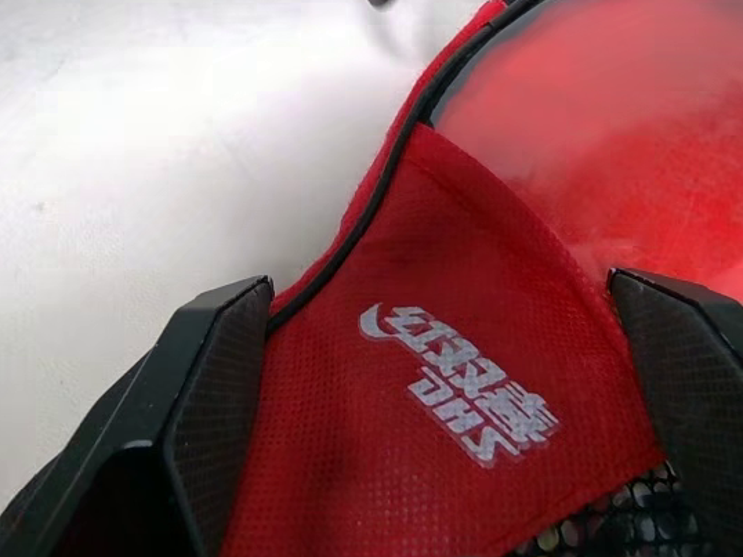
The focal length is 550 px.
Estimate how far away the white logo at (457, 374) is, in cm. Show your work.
Physical size ≈ 3.3 cm
Opposite edges: (394, 308), (526, 448)
Apparent size = √((526 − 394)² + (448 − 308)²) = 192 px
Distance = focal length × physical size / apparent size = 550 × 3.3 / 192 = 9.5 cm
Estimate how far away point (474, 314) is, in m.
0.102
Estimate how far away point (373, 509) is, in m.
0.081
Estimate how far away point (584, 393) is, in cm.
9.1
